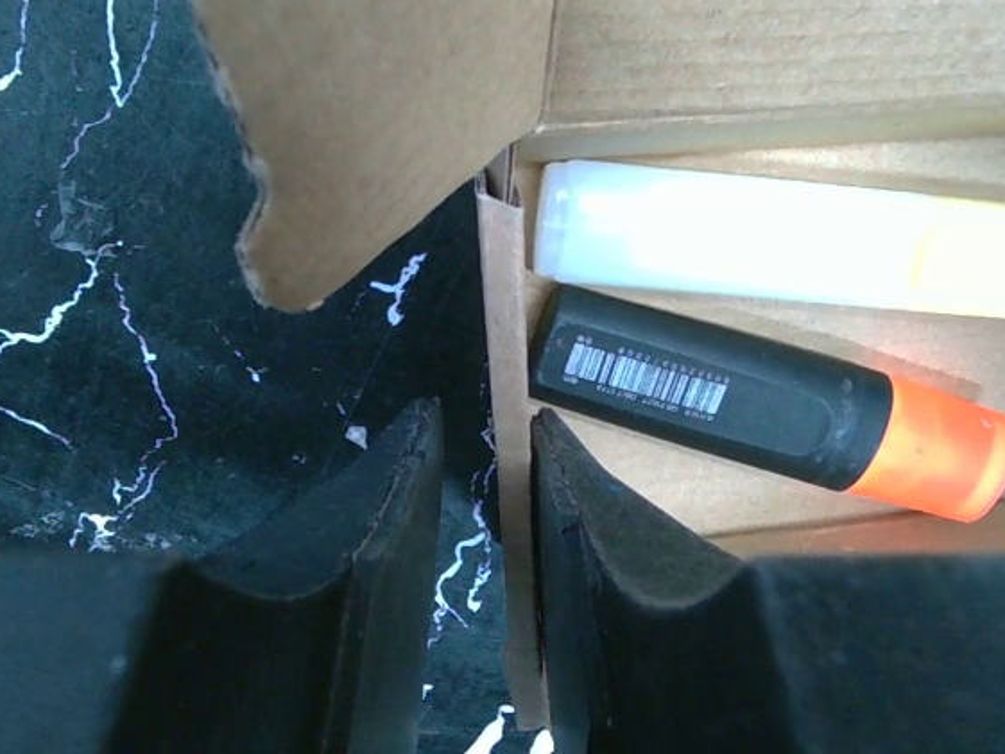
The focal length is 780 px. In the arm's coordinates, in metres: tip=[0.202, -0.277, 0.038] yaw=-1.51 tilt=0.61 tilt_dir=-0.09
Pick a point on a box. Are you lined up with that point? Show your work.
Box: pixel (742, 33)
Going straight down, the gripper lands at: (472, 389)
Error right in the image ≈ 0.050 m
Error up in the image ≈ 0.073 m
Image right, in the arm's axes = (cos(yaw), sin(yaw)) = (cos(-1.51), sin(-1.51)) = (0.061, -0.998)
Image up, in the arm's axes = (-sin(yaw), cos(yaw)) = (0.998, 0.061)
Move = error right × image right + error up × image up = 0.050 × (0.061, -0.998) + 0.073 × (0.998, 0.061) = (0.076, -0.045) m
Target = tip + move = (0.202, -0.277) + (0.076, -0.045) = (0.278, -0.322) m
Distance to move = √(0.076² + (-0.045)²) = 0.088 m
Lined up (within 0.02 m)? 0.088 ≥ 0.02, so no
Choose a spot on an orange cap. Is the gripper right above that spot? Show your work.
Orange cap: pixel (941, 466)
Going straight down, the gripper lands at: (472, 389)
Error right in the image ≈ 0.095 m
Error up in the image ≈ -0.011 m
Image right, in the arm's axes = (cos(yaw), sin(yaw)) = (cos(-1.51), sin(-1.51)) = (0.061, -0.998)
Image up, in the arm's axes = (-sin(yaw), cos(yaw)) = (0.998, 0.061)
Move = error right × image right + error up × image up = 0.095 × (0.061, -0.998) + (-0.011) × (0.998, 0.061) = (-0.005, -0.095) m
Target = tip + move = (0.202, -0.277) + (-0.005, -0.095) = (0.197, -0.372) m
Distance to move = √((-0.005)² + (-0.095)²) = 0.095 m
Lined up (within 0.02 m)? 0.095 ≥ 0.02, so no
